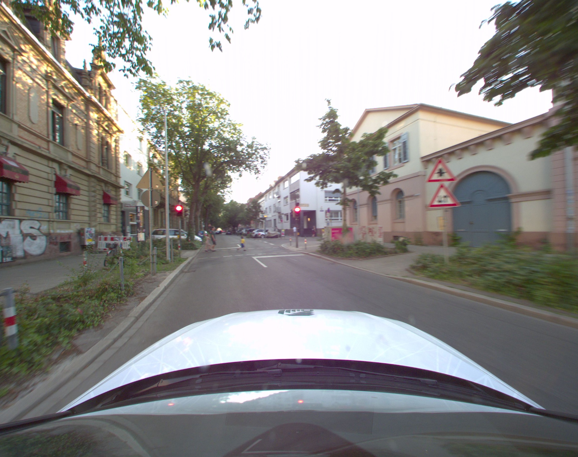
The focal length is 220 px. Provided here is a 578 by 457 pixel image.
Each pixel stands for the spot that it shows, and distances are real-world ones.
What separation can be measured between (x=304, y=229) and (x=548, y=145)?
103ft

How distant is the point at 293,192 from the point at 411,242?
24063mm

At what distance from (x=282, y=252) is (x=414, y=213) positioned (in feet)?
29.4

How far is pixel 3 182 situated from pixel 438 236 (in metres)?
21.1

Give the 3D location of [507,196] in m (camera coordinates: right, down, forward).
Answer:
(9.75, -1.40, 9.82)

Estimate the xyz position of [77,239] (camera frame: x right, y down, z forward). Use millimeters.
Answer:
(-12617, 715, 12677)

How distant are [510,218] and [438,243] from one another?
3550 millimetres

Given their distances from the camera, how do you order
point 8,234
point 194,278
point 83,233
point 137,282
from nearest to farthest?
point 137,282, point 194,278, point 8,234, point 83,233

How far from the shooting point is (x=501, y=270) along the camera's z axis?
16.4 ft

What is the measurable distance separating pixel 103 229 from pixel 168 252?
9031 mm

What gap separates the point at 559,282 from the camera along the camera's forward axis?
3.96 meters

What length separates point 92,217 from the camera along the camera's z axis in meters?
14.2

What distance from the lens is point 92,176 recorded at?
1433 centimetres

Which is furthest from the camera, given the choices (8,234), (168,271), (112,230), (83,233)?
(112,230)

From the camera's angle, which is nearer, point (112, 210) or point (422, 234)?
point (422, 234)

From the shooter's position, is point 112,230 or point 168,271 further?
point 112,230

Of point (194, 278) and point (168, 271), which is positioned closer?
point (194, 278)

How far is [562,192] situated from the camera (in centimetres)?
805

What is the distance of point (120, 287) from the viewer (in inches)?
186

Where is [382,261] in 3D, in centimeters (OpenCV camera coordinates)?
(393, 147, 945)

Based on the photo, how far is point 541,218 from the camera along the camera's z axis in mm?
8884

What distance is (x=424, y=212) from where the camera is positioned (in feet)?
44.4

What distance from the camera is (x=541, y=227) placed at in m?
8.91
